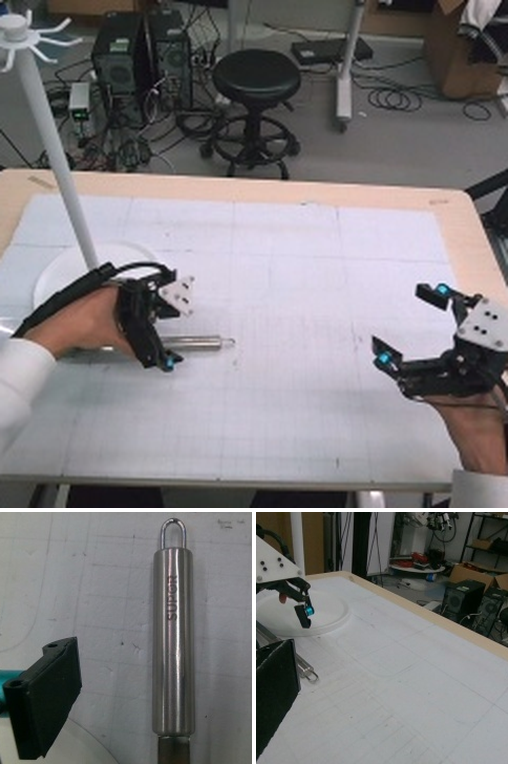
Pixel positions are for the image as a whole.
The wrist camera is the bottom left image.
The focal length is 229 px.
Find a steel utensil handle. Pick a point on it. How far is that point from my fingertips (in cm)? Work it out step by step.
Where the fingertips would meet: at (169, 653), depth ≈ 11.4 cm
Steel utensil handle: at (171, 642), depth ≈ 12.1 cm
Ahead = object depth - fingertip depth = 12.1 - 11.4 = 0.7 cm
Right of the fingertips ≈ 0.2 cm
Down from the fingertips ≈ -0.5 cm
Distance = √(ahead² + right² + down²) = √(0.7² + 0.2² + (-0.5)²) = 0.9 cm
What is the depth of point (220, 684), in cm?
13.1
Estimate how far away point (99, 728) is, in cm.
13.5
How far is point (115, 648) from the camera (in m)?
0.138
